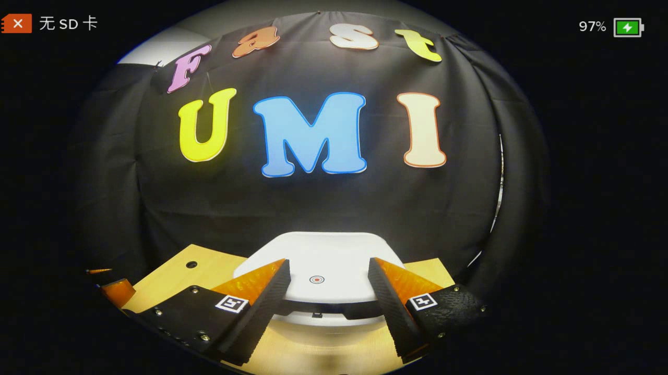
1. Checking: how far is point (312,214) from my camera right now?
21.7 inches
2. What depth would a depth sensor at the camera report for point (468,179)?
19.3 inches
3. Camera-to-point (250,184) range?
20.2 inches
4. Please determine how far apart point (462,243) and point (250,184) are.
36.3 inches
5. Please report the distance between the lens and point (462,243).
21.6 inches
